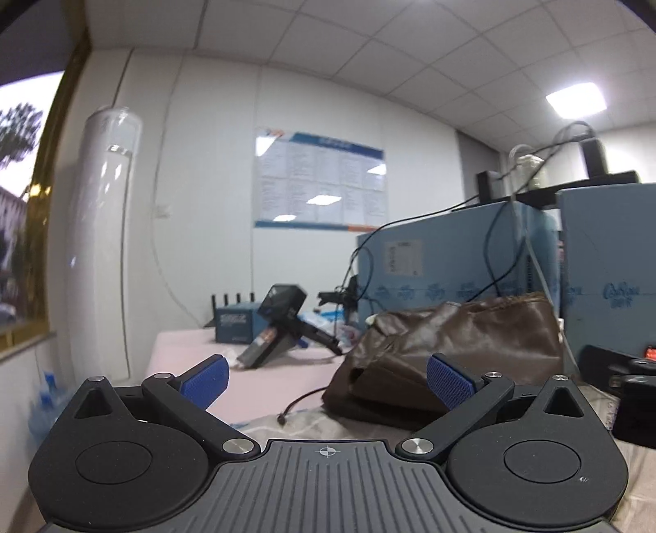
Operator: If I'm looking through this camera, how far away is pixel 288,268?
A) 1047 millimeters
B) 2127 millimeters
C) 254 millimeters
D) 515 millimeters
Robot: B) 2127 millimeters
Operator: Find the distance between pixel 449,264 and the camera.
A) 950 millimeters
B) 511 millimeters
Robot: B) 511 millimeters
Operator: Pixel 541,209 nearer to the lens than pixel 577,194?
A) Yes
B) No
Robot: B) No
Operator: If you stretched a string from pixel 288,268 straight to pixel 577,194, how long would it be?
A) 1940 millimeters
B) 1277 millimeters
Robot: A) 1940 millimeters
